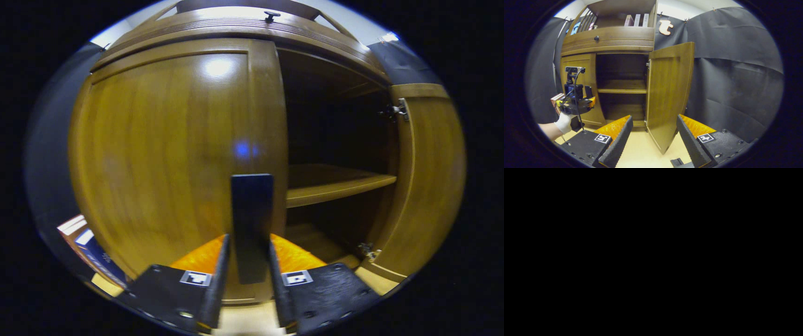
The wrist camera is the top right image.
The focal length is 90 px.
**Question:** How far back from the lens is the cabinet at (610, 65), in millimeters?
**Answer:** Around 686 millimeters.

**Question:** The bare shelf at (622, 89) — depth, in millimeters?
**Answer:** The camera is 455 millimeters from the bare shelf at (622, 89).

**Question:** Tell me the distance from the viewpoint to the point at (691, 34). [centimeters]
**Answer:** It's about 88.7 centimeters away.

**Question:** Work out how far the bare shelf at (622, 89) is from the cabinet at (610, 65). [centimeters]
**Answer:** Around 39.1 centimeters, point to point.

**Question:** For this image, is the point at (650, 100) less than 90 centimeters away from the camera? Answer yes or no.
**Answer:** Yes.

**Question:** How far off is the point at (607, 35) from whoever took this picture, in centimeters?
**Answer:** Roughly 31.9 centimeters.

